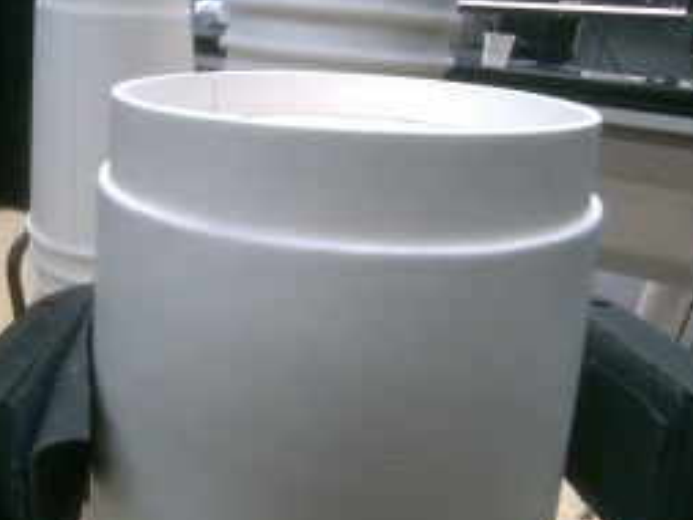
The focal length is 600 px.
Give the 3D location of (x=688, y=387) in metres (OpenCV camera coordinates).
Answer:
(0.037, 0.014, 0.071)

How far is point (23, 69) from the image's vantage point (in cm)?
138.9

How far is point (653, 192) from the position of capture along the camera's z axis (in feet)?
4.88

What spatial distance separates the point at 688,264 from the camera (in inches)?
59.46

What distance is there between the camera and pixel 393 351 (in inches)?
2.17

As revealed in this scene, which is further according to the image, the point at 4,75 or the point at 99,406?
the point at 4,75

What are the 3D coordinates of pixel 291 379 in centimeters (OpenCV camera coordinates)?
(-0.5, 1.1, 5.6)

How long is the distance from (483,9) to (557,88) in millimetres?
935

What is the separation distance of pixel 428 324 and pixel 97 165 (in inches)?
8.44

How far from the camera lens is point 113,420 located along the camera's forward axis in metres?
0.07

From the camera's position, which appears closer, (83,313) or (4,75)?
(83,313)

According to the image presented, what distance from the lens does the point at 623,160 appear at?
1483 mm

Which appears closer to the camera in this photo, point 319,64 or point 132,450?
point 132,450

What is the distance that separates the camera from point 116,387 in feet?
0.22

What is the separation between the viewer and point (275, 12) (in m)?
0.19

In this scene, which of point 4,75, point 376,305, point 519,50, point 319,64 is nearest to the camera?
point 376,305

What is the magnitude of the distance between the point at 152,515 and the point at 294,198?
0.04m

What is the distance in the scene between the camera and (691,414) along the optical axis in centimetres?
6.9

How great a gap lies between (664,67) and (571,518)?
1892 mm

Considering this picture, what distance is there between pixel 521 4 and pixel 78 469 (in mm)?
1982

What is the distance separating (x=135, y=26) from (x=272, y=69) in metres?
0.07

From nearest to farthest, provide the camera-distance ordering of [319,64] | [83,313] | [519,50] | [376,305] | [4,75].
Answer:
[376,305] → [83,313] → [319,64] → [4,75] → [519,50]

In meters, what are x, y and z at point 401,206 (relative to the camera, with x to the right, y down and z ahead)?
(0.004, -0.005, 0.052)
